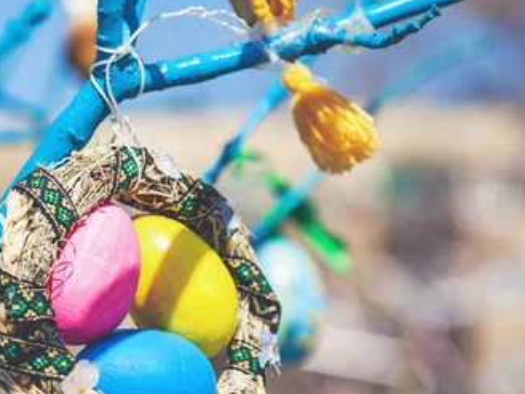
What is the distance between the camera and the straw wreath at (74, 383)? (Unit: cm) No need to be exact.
54
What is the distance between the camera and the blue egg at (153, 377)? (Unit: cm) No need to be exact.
55
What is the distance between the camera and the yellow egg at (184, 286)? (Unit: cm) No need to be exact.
58
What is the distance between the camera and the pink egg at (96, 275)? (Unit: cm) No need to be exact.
55
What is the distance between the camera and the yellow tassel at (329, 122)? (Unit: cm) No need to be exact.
57
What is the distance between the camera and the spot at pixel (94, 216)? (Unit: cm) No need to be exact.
56
